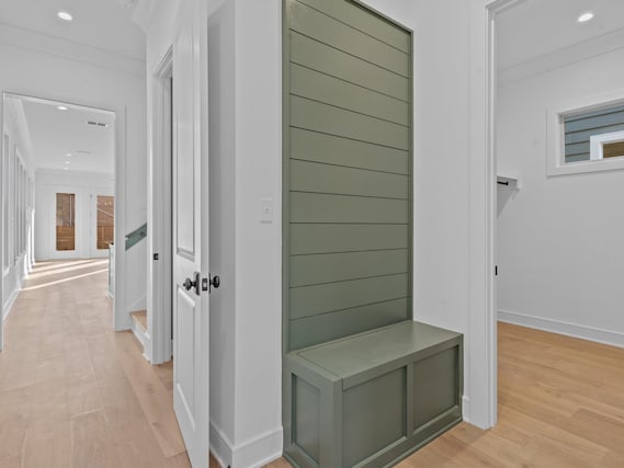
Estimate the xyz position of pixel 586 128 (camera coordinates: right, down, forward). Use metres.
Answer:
(2.73, -1.04, 3.45)

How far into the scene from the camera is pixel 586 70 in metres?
3.37

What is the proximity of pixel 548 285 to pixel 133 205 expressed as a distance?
4428 millimetres

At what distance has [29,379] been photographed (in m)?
2.54

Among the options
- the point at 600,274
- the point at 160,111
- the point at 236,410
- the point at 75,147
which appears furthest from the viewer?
the point at 75,147

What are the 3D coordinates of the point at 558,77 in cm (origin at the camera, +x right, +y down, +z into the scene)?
(252, -160, 354)

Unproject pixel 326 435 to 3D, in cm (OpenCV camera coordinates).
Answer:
(6, 83, 144)

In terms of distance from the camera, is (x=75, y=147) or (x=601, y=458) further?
(x=75, y=147)

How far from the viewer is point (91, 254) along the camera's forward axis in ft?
37.3

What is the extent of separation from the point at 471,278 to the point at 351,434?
1.07 metres

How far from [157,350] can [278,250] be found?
1776 mm

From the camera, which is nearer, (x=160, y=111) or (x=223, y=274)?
(x=223, y=274)

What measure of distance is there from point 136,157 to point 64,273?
5.70 meters

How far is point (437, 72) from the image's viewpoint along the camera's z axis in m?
2.16

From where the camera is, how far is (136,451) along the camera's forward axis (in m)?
1.73

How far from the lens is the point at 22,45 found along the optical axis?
3.12 meters

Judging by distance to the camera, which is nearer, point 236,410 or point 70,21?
point 236,410

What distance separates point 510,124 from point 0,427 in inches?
196

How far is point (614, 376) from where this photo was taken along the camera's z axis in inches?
101

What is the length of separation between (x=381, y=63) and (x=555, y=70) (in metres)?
2.58

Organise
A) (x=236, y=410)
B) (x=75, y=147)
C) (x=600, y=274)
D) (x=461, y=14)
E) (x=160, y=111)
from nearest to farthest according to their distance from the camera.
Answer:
1. (x=236, y=410)
2. (x=461, y=14)
3. (x=160, y=111)
4. (x=600, y=274)
5. (x=75, y=147)

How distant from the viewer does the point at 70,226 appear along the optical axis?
11.0 m

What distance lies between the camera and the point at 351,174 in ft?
6.50
